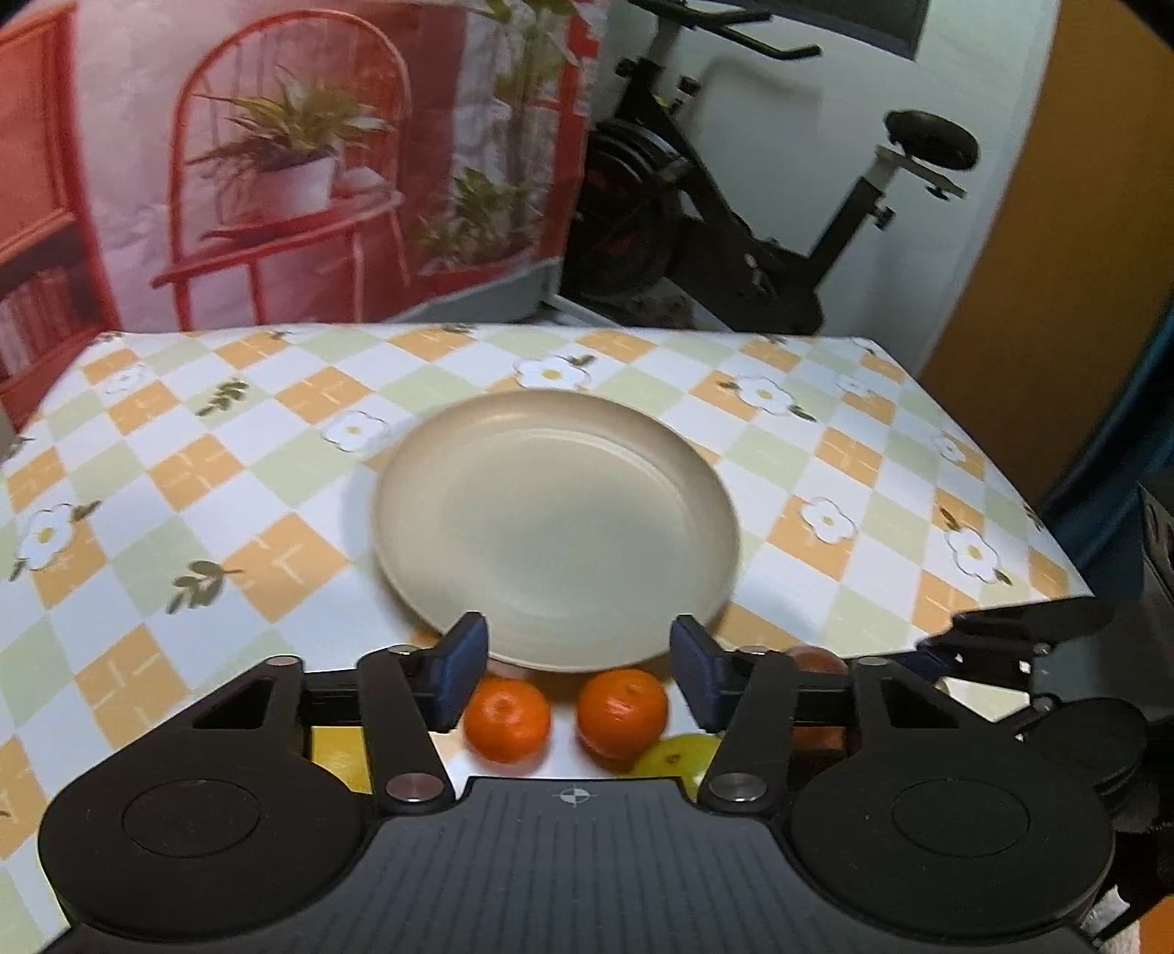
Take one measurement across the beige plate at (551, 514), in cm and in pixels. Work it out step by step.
Physical span ≈ 19.2 cm
Opposite edges: (370, 531), (740, 531)
Span in the image = 740 - 370 = 370 px
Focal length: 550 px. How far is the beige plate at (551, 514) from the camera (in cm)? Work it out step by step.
Distance = focal length × physical span / span in the image = 550 × 19.2 / 370 = 28.5 cm
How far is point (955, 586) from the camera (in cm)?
31.4
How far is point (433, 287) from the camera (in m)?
1.018
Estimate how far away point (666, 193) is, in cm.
112.8
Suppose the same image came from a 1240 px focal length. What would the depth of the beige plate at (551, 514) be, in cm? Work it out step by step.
Distance = focal length × physical span / span in the image = 1240 × 19.2 / 370 = 64.3 cm
